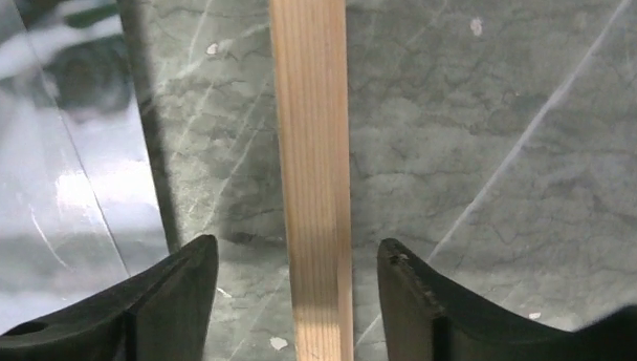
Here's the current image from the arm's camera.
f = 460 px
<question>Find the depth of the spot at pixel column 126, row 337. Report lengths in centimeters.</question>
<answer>Its depth is about 7.7cm.</answer>
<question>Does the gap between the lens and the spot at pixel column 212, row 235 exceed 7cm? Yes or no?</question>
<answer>Yes</answer>
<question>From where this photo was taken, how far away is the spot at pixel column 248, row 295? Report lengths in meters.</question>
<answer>0.167m.</answer>
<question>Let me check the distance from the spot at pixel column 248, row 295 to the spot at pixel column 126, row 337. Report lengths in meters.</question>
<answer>~0.091m</answer>
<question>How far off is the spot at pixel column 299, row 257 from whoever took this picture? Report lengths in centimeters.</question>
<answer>13.9cm, roughly.</answer>
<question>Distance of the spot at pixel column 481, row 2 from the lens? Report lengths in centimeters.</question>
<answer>I'd estimate 13.3cm.</answer>
